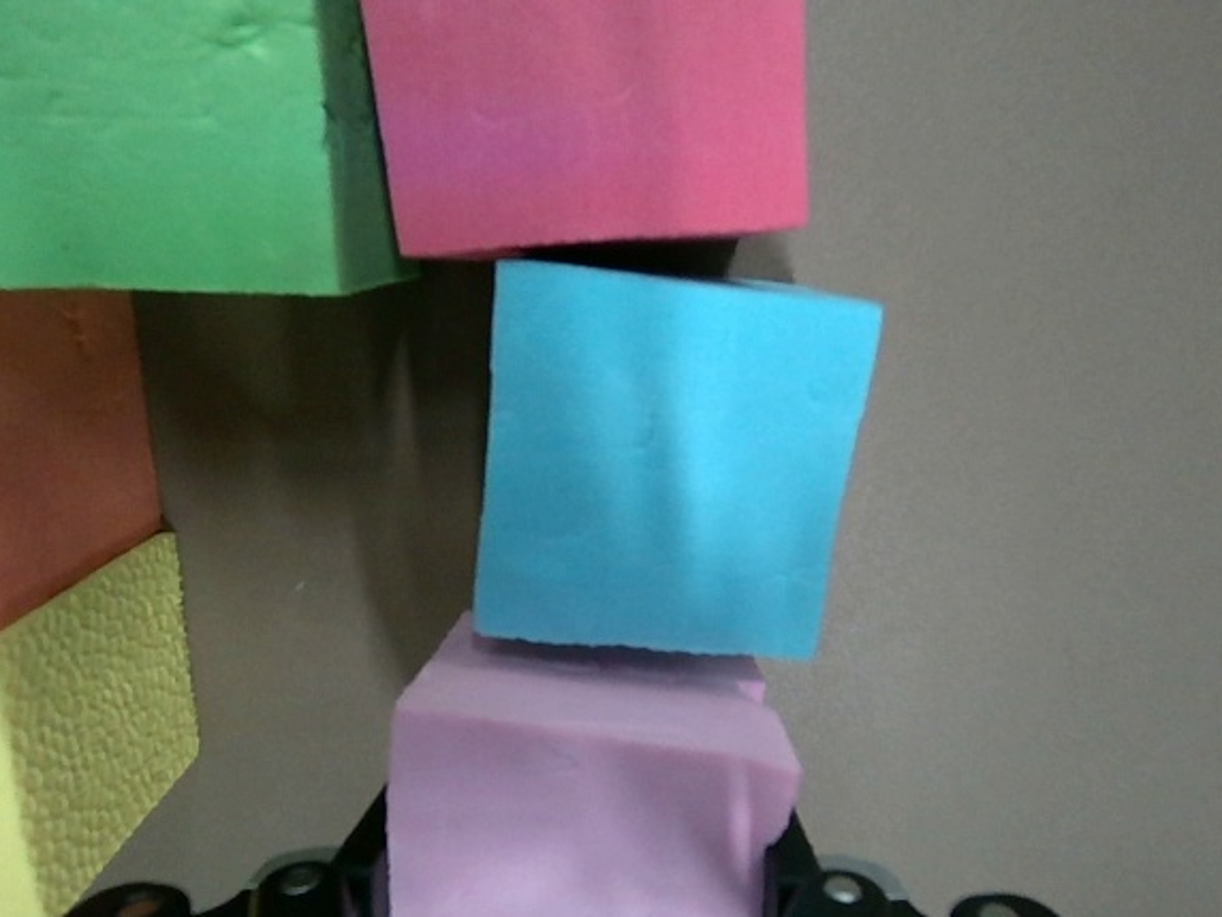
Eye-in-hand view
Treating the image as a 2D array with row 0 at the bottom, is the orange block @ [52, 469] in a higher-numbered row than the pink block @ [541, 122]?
no
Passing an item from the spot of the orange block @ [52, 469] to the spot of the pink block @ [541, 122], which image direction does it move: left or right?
right
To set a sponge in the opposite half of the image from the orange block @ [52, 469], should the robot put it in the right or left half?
right
